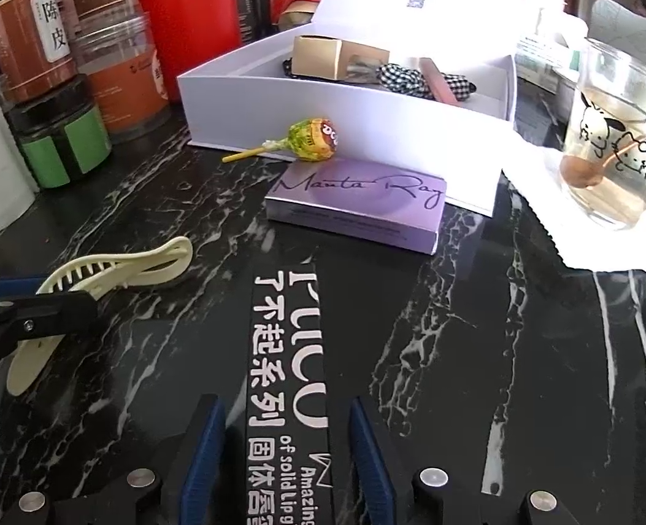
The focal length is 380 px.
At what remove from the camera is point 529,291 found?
0.535 ft

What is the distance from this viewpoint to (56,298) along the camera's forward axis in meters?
0.129

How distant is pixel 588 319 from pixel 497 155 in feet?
0.308

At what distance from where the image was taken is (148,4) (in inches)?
10.39

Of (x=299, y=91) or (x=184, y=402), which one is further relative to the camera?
(x=299, y=91)

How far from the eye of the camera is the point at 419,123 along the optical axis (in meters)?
0.188

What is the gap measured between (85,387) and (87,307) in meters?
0.036

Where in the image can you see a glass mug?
(621, 156)

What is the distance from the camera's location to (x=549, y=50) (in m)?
0.370

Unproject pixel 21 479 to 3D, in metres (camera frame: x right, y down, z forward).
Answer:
(-0.121, 0.085, 0.097)

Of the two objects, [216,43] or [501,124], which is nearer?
[501,124]

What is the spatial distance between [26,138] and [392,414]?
0.992 ft

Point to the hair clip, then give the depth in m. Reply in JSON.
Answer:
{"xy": [136, 264], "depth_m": 0.157}

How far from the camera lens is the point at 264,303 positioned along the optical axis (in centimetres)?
13.7

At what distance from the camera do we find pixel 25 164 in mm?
231

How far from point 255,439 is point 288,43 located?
365 mm

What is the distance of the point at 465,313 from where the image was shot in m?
0.155

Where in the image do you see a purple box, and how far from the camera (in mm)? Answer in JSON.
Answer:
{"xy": [357, 199], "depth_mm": 186}

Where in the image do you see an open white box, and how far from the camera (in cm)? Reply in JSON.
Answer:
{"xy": [326, 113], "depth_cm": 20.9}

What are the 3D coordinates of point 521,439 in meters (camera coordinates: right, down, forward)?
(0.075, 0.062, 0.114)

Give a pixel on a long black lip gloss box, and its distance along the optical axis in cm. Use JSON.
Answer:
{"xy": [286, 377], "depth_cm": 11.5}

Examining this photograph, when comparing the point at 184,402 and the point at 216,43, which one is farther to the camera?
the point at 216,43
